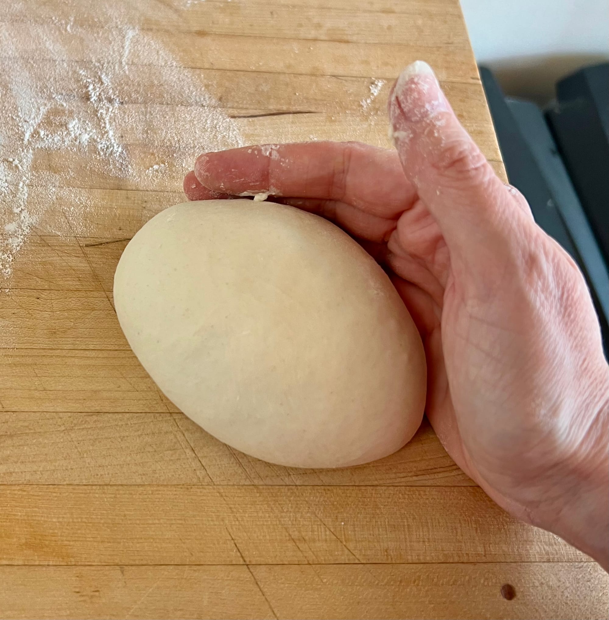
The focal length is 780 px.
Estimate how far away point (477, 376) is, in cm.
26.9
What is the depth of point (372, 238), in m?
0.338
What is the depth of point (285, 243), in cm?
29.4
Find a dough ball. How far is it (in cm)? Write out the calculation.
Position in the image: (272, 331)
Endpoints: (134, 239), (416, 428)
Apparent size = √((416 - 134)² + (428 - 239)²) = 339 px
Physical size ≈ 12.5 cm
Depth = focal length · physical size / apparent size = 780 · 12.5 / 339 = 28.8 cm
